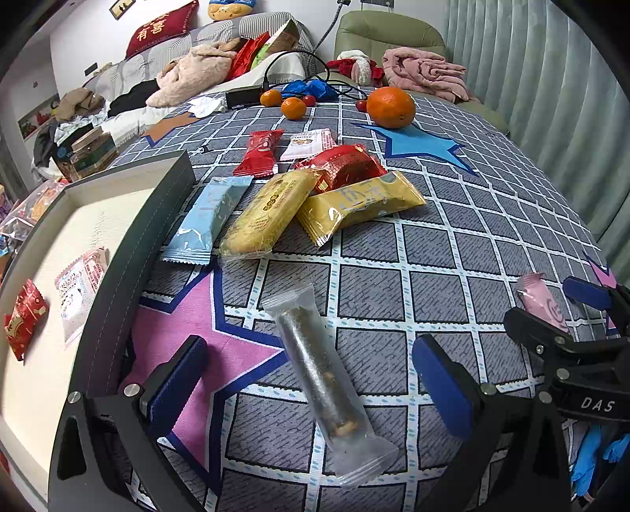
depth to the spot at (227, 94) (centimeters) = 34.2
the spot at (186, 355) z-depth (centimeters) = 8.8
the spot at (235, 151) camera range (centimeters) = 23.7
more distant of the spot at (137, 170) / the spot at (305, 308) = spot at (137, 170)
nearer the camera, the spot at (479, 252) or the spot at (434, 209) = spot at (479, 252)
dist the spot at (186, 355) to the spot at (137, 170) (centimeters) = 20.7
